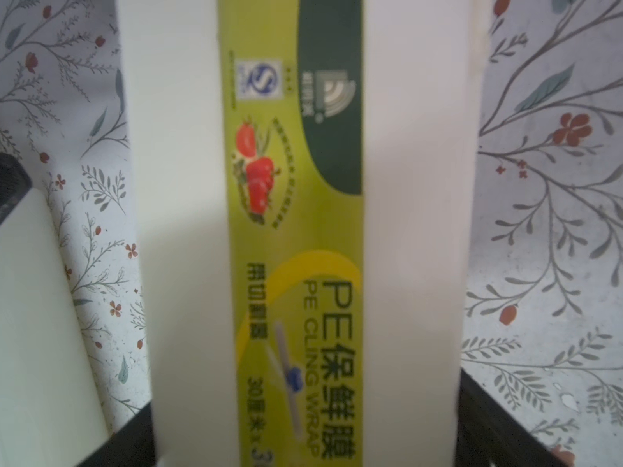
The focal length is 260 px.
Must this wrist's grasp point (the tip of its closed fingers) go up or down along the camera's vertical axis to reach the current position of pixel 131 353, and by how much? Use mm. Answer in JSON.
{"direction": "down", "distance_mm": 49}

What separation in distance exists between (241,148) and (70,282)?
0.934 ft

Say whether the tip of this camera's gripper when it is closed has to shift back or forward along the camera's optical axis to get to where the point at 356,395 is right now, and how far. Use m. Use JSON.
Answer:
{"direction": "back", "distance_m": 0.029}

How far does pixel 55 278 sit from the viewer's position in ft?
0.769

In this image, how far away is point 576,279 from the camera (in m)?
0.130

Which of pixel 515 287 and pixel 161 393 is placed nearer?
pixel 161 393

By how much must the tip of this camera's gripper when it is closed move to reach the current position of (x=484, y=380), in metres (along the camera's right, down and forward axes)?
(0.097, 0.031, 0.054)

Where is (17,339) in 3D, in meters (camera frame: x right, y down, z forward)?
(-0.221, 0.075, 0.207)

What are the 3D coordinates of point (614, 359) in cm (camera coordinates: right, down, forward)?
(15.6, 6.1, 12.9)

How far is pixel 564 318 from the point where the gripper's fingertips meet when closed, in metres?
0.135

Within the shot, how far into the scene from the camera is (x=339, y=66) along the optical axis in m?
0.058

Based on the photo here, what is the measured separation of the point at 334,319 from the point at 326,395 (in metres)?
0.019

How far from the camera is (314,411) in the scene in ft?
0.221

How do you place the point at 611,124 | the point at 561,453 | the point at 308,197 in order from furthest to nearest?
1. the point at 561,453
2. the point at 611,124
3. the point at 308,197

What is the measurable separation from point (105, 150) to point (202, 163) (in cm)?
21.6

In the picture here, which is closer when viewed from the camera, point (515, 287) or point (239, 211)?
point (239, 211)

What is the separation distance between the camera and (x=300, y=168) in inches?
2.42

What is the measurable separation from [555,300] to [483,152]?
0.272 ft

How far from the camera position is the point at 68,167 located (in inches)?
9.20

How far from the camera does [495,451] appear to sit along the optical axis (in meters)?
0.060

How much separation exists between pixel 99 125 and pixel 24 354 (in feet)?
0.570

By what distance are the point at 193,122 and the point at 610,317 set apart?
20.2 centimetres

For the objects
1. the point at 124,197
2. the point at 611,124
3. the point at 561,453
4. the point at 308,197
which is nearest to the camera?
the point at 308,197

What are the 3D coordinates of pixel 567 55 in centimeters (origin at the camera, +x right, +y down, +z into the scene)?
(12.5, -8.1, 12.1)

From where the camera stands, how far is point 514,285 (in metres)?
0.139

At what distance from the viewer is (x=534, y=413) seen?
0.144 meters

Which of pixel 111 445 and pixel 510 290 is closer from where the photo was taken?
pixel 111 445
